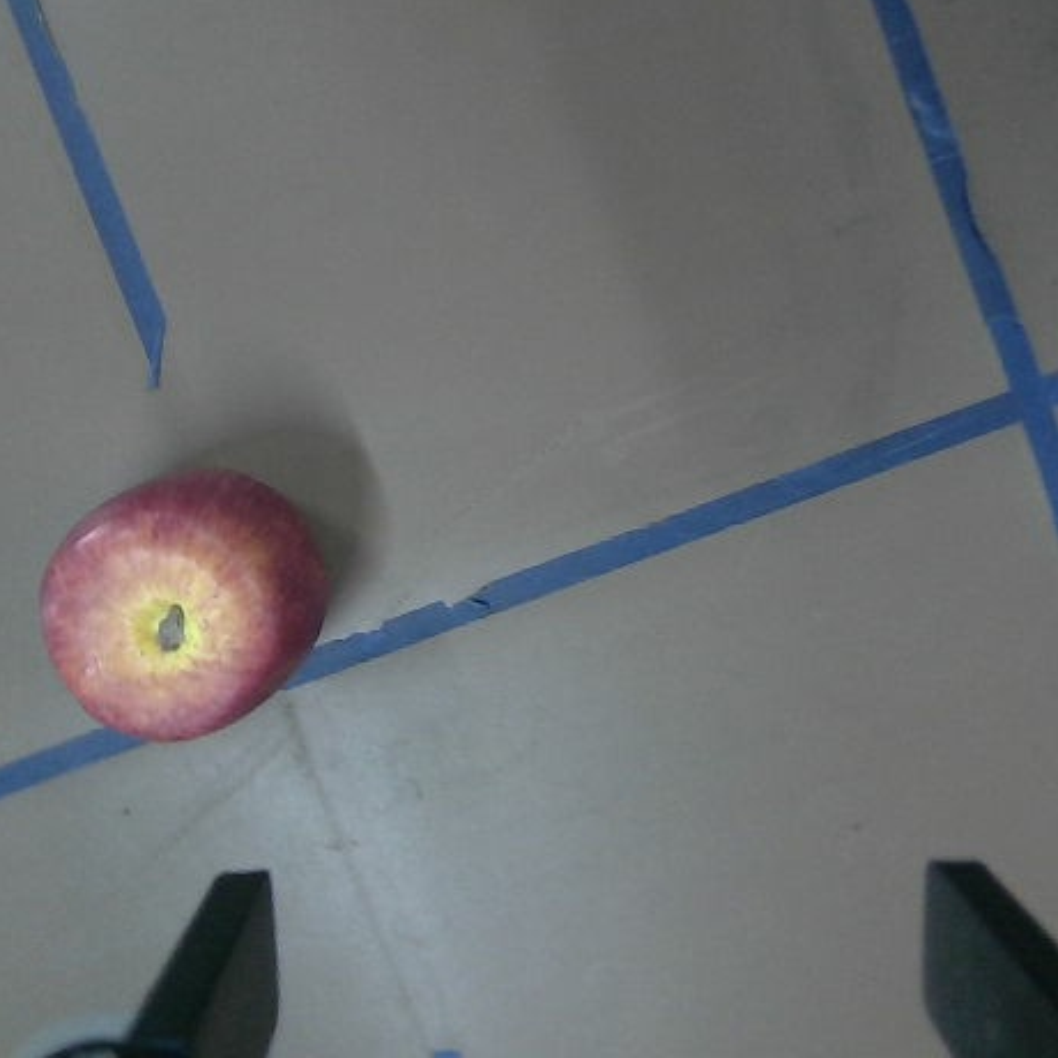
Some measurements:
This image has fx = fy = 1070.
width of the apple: 7.4 cm.
